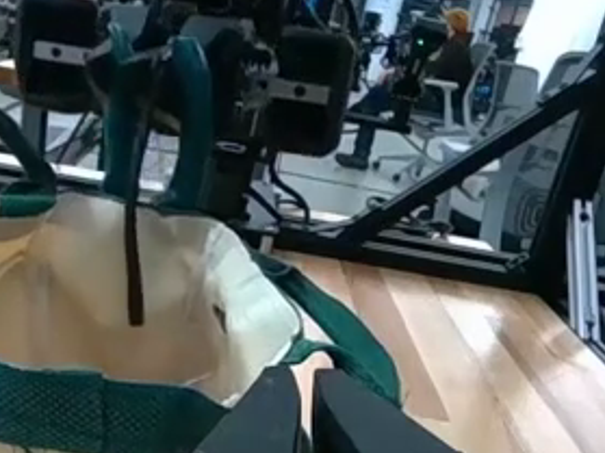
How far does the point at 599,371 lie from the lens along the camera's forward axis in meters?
0.643

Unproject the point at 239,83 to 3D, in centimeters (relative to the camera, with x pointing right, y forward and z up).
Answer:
(-3.4, 37.5, 7.5)

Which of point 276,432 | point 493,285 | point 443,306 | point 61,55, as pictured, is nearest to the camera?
point 276,432

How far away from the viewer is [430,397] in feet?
1.731

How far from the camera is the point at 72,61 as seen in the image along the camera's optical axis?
0.389 metres

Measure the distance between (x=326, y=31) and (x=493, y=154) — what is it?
0.436 meters

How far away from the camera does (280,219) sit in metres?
0.803

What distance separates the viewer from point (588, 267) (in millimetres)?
770

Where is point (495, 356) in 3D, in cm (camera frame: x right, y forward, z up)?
(16.8, 62.6, -11.5)

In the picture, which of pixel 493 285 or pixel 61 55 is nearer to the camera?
pixel 61 55

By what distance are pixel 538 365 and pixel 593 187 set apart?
0.244m

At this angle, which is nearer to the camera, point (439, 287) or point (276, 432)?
point (276, 432)

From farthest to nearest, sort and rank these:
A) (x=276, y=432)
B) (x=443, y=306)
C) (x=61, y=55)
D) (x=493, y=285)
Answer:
(x=493, y=285) > (x=443, y=306) > (x=61, y=55) > (x=276, y=432)

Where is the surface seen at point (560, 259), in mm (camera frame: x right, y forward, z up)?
(282, 803, -37)

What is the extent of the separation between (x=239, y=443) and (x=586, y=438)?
50.7 centimetres

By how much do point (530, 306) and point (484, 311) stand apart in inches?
2.91

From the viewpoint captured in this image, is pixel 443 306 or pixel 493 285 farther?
pixel 493 285

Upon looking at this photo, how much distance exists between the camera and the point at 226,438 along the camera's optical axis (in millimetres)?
77

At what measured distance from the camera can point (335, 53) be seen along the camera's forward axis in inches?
14.52

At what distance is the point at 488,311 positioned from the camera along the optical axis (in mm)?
734

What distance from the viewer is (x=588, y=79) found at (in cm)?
74.6

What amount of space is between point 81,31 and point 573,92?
0.539 meters
